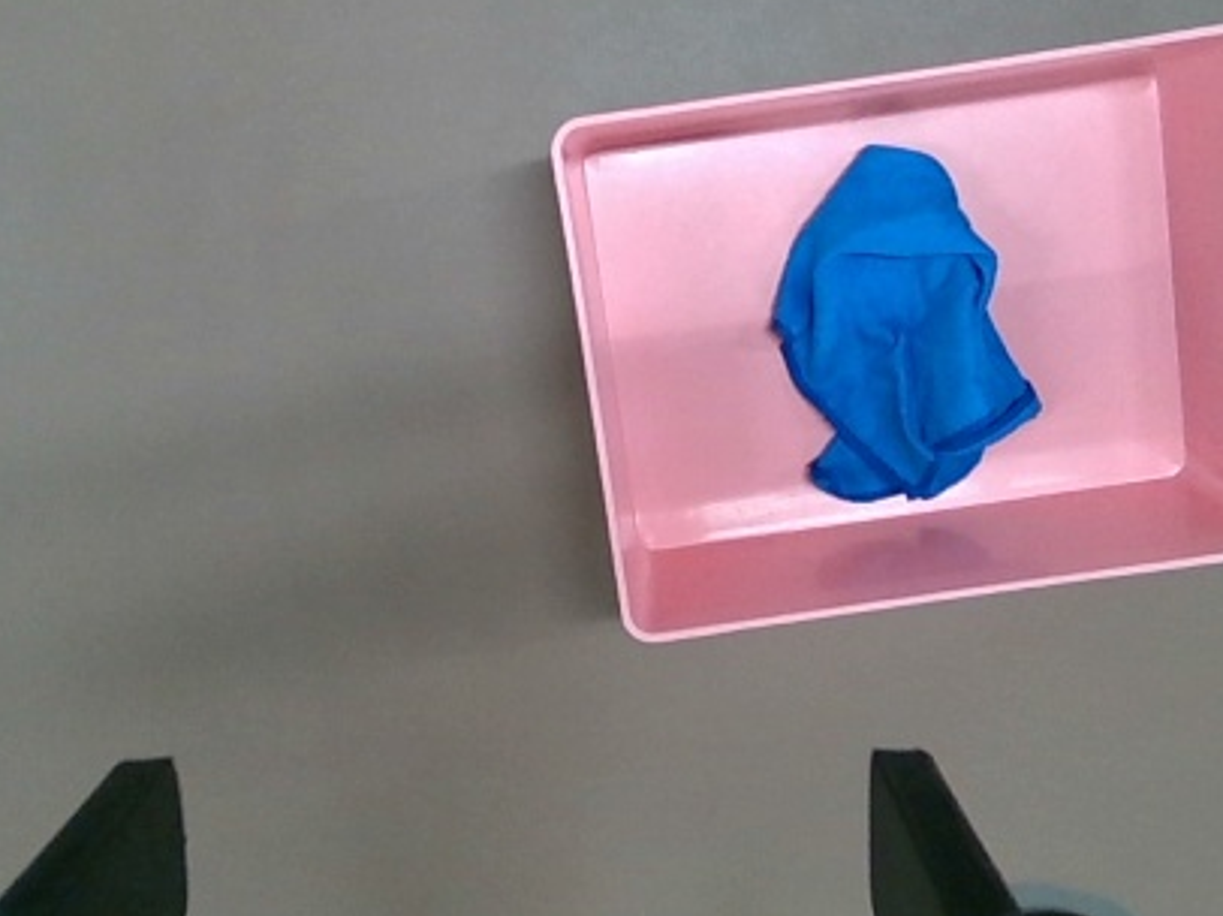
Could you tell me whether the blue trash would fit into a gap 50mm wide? nope
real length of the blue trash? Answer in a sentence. It's 172mm long.
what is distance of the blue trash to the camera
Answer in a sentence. I'd say 596mm.
